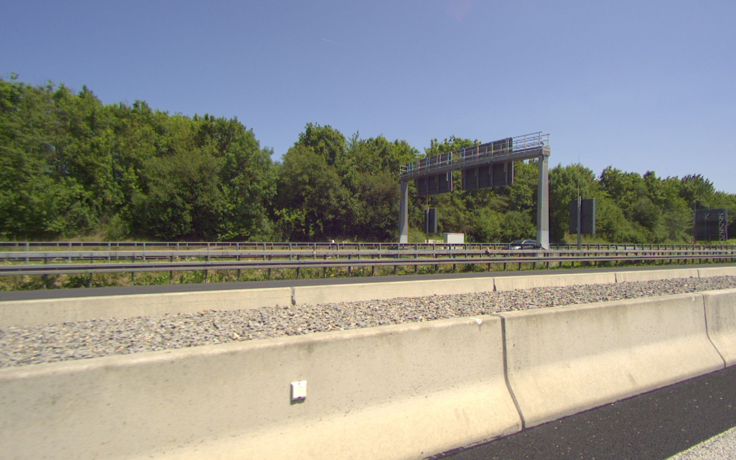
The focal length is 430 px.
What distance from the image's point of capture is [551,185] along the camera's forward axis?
60.6 m

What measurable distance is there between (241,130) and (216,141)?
5141mm

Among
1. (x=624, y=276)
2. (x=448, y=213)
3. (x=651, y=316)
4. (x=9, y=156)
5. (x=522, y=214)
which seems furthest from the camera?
(x=522, y=214)

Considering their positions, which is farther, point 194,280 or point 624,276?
point 194,280

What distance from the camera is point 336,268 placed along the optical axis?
22.1 metres

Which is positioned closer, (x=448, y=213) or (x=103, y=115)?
(x=103, y=115)

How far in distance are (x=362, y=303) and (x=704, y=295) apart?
14.0ft

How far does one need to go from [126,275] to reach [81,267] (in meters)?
2.00

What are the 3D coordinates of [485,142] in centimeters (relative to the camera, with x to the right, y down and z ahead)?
(957, -686, 3572)

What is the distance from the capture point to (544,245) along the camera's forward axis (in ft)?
99.3

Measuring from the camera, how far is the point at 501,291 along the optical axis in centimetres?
647

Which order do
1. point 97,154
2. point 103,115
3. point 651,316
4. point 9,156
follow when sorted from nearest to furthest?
point 651,316
point 9,156
point 97,154
point 103,115

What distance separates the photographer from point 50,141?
35.1m

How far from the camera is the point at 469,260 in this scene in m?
25.1

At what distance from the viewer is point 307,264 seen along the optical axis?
2176 centimetres

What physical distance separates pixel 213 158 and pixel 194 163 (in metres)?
1.66

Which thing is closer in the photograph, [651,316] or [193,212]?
[651,316]

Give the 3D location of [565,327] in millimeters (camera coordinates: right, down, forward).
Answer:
(1788, 852, 4001)

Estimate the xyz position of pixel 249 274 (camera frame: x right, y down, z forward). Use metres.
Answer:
(-5.27, 1.90, 19.14)

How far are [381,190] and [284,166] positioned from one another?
1043 centimetres

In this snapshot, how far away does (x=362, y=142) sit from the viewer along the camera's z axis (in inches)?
2065

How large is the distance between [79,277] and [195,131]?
3006cm

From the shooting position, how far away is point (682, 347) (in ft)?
16.5
